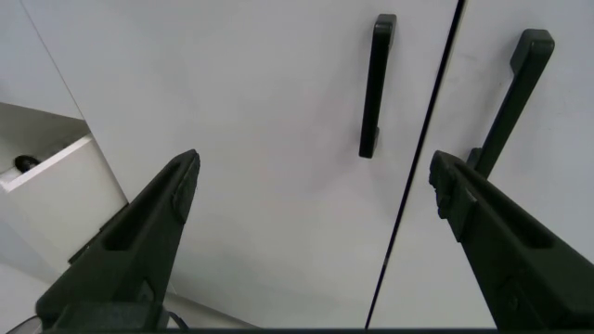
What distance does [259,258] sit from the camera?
0.44 m

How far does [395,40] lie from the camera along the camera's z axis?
0.20m

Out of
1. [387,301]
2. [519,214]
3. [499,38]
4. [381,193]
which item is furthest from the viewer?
[387,301]

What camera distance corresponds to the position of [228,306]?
0.61 metres

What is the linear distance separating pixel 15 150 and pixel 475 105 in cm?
69.0

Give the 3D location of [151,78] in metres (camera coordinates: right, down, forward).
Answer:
(-0.140, -0.087, 0.294)

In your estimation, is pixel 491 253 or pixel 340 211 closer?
pixel 491 253

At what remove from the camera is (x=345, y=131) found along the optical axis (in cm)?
25.5

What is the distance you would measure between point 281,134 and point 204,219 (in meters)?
0.21

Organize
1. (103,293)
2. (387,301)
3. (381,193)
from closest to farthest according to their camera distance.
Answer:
(103,293) → (381,193) → (387,301)

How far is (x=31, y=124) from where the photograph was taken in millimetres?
477

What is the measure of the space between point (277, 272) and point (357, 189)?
0.23 meters

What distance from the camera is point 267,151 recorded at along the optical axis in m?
0.30

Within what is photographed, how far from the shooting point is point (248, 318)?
0.61 metres

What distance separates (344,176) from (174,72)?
186mm

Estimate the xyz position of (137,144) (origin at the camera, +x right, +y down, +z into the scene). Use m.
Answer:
(-0.194, -0.029, 0.372)

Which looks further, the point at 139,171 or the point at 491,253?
the point at 139,171

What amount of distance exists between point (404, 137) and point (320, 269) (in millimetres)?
232

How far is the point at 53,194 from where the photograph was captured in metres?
0.39

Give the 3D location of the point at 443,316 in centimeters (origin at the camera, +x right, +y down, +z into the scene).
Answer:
(18.3, 18.5, 37.2)

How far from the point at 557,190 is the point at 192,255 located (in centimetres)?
49.5

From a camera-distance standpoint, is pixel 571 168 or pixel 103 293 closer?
pixel 103 293

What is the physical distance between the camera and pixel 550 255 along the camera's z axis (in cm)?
7.3
